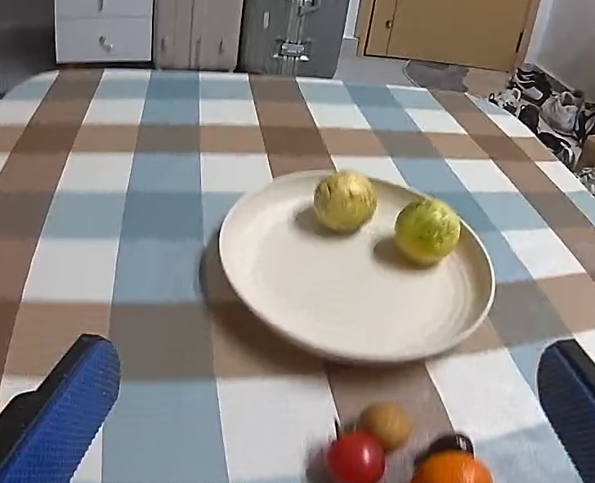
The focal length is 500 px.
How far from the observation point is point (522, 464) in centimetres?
26.7

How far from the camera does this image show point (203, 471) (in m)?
0.251

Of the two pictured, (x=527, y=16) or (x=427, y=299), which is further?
(x=527, y=16)

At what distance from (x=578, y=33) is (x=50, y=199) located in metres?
2.721

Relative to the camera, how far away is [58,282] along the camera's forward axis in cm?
34.0

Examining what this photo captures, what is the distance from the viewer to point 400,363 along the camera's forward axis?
1.068ft

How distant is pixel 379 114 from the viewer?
631 millimetres

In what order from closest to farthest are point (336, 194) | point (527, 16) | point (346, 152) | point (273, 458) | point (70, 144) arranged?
1. point (273, 458)
2. point (336, 194)
3. point (70, 144)
4. point (346, 152)
5. point (527, 16)

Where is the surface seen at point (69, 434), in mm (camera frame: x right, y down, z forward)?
(-45, 39, 87)

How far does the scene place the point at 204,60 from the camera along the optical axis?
1700 mm

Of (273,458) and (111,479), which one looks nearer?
(111,479)

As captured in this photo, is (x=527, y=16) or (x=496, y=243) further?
(x=527, y=16)

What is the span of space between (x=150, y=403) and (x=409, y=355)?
0.526ft

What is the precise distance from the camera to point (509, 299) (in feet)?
1.270

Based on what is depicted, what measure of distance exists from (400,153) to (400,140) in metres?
0.033

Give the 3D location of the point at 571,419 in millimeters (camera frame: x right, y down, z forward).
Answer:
(57, 39, 90)

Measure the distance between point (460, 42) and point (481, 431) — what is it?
2.662 m

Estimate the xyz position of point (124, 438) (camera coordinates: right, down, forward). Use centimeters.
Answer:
(-9.8, 11.2, 25.7)

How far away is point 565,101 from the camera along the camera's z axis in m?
1.924

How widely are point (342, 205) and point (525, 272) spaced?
17.7 centimetres

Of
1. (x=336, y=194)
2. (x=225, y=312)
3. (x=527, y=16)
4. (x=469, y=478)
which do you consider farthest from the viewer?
(x=527, y=16)

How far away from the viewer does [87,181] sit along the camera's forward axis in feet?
1.447

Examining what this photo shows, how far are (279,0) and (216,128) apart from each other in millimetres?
1271
